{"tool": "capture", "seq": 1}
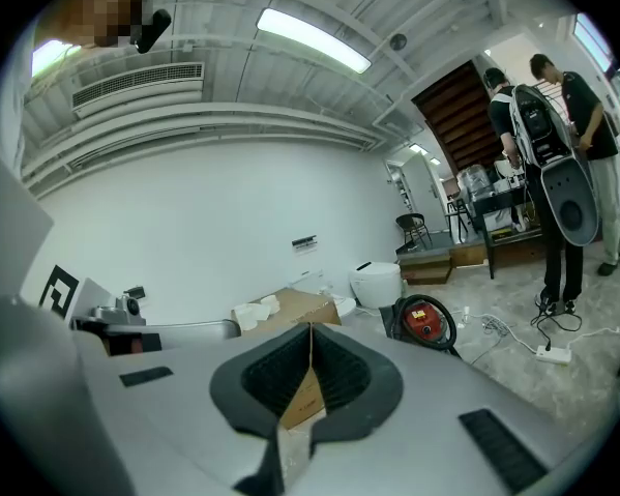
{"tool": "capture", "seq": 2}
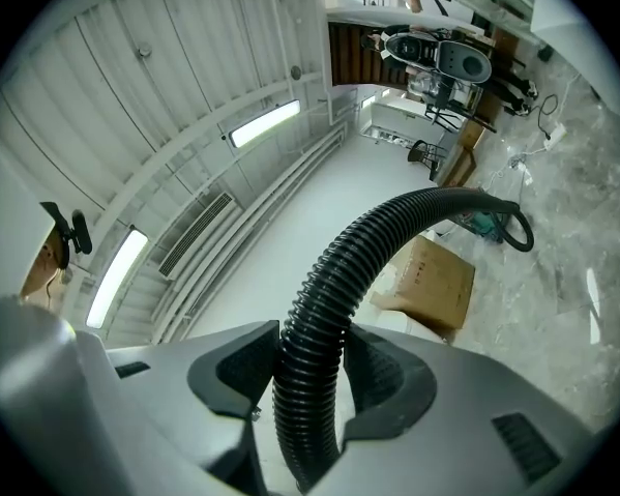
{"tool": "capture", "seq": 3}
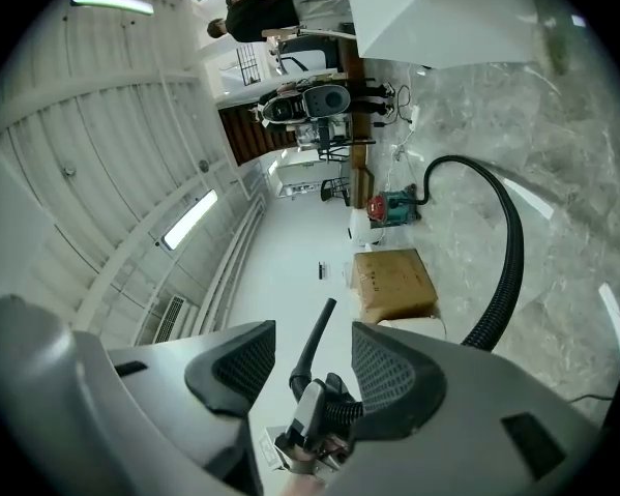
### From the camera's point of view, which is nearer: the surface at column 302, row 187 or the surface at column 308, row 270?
I'd say the surface at column 308, row 270.

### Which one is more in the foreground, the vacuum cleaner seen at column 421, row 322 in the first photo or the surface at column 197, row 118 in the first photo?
The vacuum cleaner seen at column 421, row 322 in the first photo, I think.

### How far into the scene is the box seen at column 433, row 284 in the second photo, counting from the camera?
That's 3.2 ft.

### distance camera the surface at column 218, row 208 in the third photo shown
Looks like 8.8 ft.

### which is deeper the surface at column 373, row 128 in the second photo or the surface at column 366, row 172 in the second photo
The surface at column 373, row 128 in the second photo is more distant.

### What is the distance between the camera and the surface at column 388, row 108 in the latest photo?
About 4.4 ft from the camera.

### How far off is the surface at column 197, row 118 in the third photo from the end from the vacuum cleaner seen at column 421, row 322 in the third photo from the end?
~7.9 ft

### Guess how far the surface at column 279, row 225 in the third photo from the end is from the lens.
Estimated at 5.6 ft.

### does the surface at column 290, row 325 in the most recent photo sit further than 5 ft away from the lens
yes

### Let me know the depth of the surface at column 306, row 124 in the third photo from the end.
Approximately 5.7 ft.

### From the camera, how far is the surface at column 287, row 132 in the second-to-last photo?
Close to 7.3 ft.

